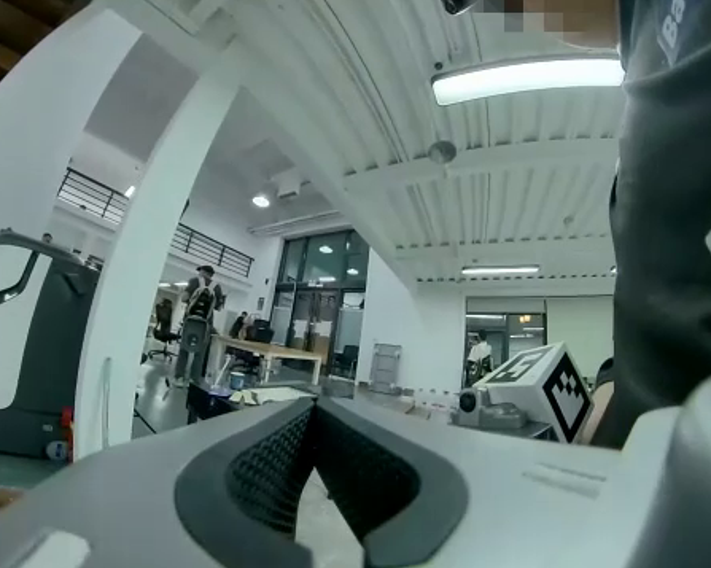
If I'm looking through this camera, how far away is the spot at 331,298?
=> Approximately 663.2cm.
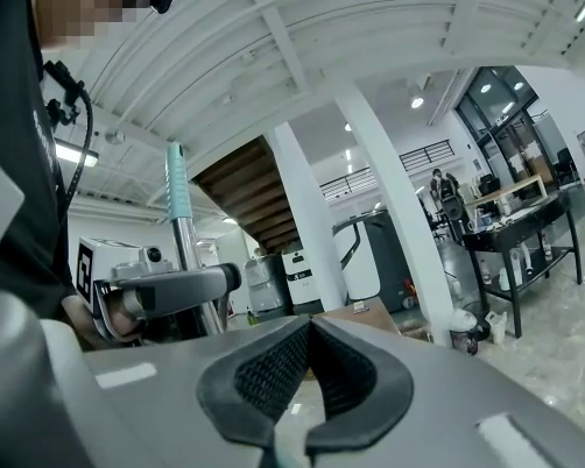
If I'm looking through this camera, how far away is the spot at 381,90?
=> Approximately 408.5cm.
